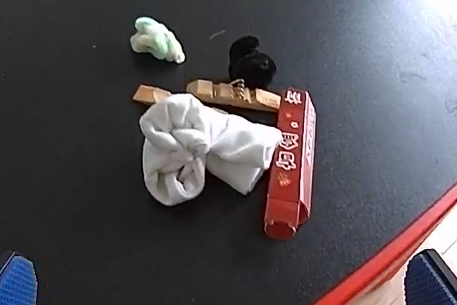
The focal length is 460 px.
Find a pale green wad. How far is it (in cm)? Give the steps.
Location: (157, 39)
Edge pixels: (134, 32), (182, 48)
Apparent size = sqrt((182 - 134)^2 + (48 - 32)^2) = 51 px
Physical size: about 3.2 cm
Depth = focal length * physical size / apparent size = 460 * 3.2 / 51 = 28.9 cm
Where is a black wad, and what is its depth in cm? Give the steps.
Location: (253, 63)
Edge pixels: (251, 88), (254, 36)
Apparent size = sqrt((254 - 251)^2 + (88 - 36)^2) = 52 px
Physical size: about 3.3 cm
Depth = focal length * physical size / apparent size = 460 * 3.3 / 52 = 29.2 cm
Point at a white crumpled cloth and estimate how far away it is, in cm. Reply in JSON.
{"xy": [196, 149], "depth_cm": 21.0}
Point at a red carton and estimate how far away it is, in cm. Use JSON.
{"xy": [290, 176], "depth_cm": 23.0}
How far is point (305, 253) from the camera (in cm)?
21.9
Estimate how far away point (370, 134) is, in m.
0.275
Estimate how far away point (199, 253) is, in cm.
21.2
